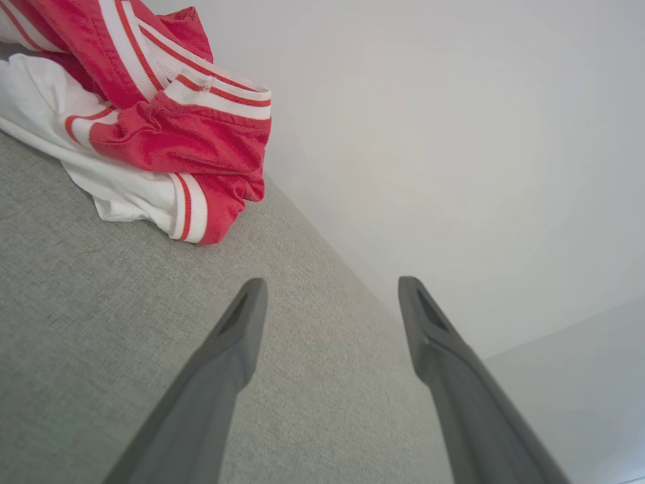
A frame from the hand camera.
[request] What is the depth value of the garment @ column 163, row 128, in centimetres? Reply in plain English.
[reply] From the lens, the garment @ column 163, row 128 is about 17.9 cm away.
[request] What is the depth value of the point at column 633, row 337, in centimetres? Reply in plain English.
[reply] From the lens, the point at column 633, row 337 is about 68.7 cm away.
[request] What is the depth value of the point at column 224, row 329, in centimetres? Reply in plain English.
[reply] From the lens, the point at column 224, row 329 is about 8.6 cm away.
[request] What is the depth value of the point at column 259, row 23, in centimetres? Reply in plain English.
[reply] From the lens, the point at column 259, row 23 is about 46.7 cm away.
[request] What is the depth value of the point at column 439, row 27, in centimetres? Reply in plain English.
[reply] From the lens, the point at column 439, row 27 is about 44.7 cm away.
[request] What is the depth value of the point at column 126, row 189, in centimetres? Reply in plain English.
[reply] From the lens, the point at column 126, row 189 is about 18.9 cm away.
